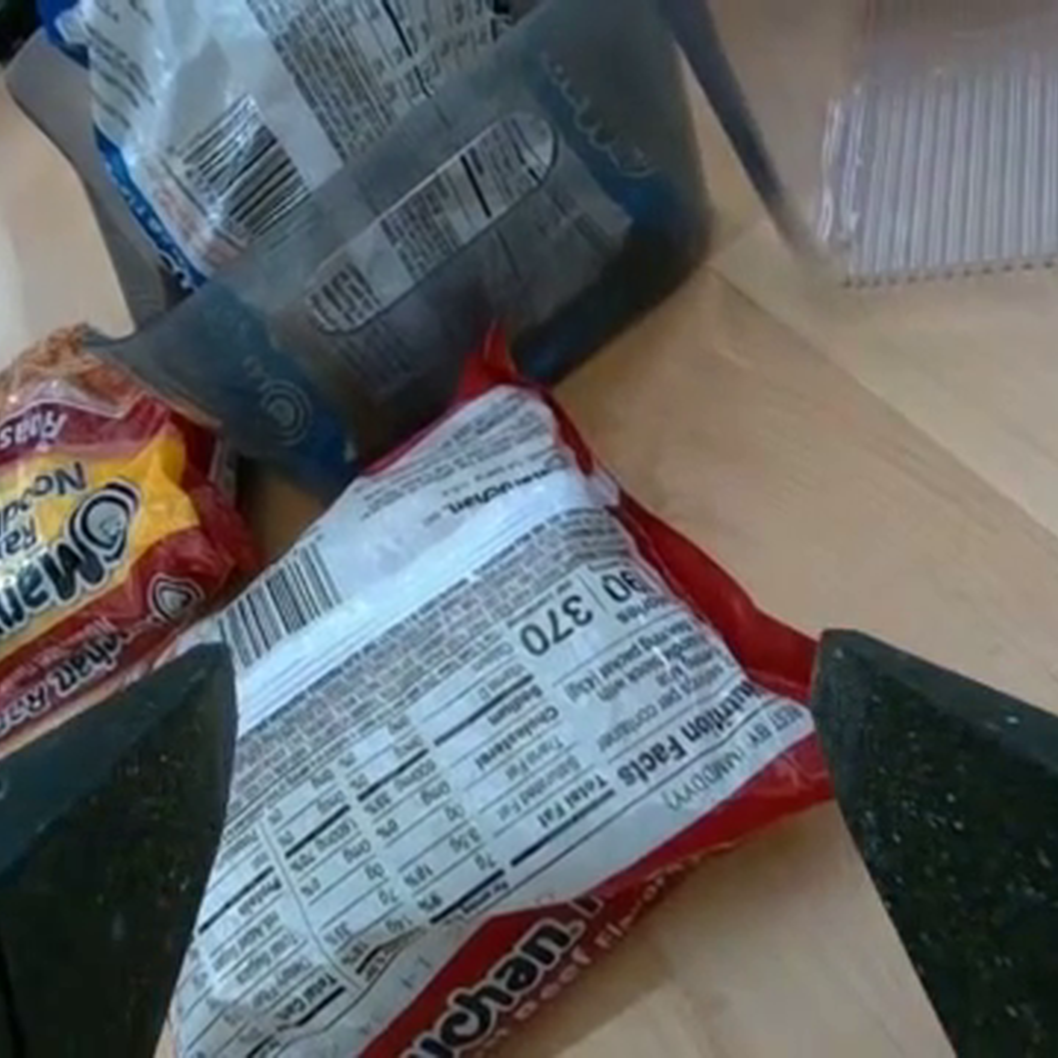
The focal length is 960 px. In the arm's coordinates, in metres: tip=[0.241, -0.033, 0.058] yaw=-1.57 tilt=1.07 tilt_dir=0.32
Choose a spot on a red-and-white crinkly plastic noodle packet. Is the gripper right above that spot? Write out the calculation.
Red-and-white crinkly plastic noodle packet: pixel (530, 724)
Where the gripper would land: (663, 811)
Gap right in the image ≈ -0.017 m
Gap up in the image ≈ 0.016 m
Image right, in the arm's axes = (cos(yaw), sin(yaw)) = (cos(-1.57), sin(-1.57)) = (0.001, -1.000)
Image up, in the arm's axes = (-sin(yaw), cos(yaw)) = (1.000, 0.001)
Move = gap right × image right + gap up × image up = -0.017 × (0.001, -1.000) + 0.016 × (1.000, 0.001) = (0.016, 0.017) m
Target = tip + move = (0.241, -0.033) + (0.016, 0.017) = (0.257, -0.016) m
Distance to move = √(0.016² + 0.017²) = 0.023 m
Lined up (within 0.02 m)? 0.023 ≥ 0.02, so no
